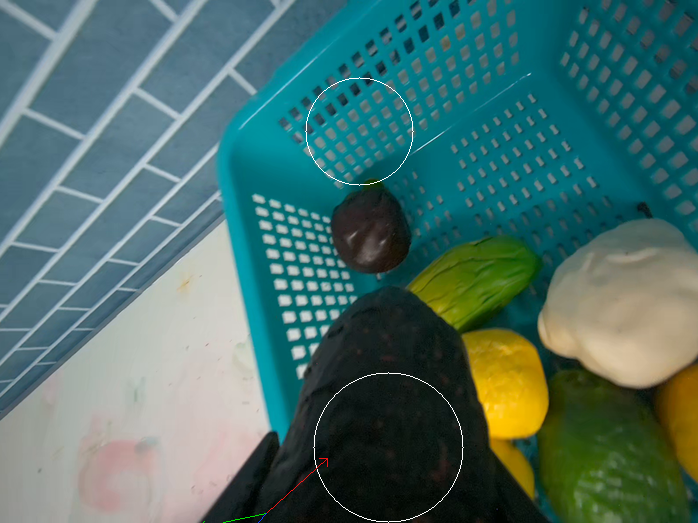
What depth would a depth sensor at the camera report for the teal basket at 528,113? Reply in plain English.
Somewhere near 22.0 cm.
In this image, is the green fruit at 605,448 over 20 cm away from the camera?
no
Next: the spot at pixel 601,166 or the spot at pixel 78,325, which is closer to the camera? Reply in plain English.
Closer: the spot at pixel 601,166
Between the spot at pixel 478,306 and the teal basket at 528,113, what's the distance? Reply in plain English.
That's roughly 15.0 cm.
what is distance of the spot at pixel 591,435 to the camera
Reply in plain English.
The spot at pixel 591,435 sits about 12.9 cm away.
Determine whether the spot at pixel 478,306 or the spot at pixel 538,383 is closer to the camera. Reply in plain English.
I'd say the spot at pixel 538,383.
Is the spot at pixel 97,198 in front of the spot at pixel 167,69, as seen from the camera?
no
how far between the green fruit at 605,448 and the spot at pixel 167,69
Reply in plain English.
Just about 36.2 cm.
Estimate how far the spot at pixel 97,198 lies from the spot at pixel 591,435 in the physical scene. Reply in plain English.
About 43.5 cm.
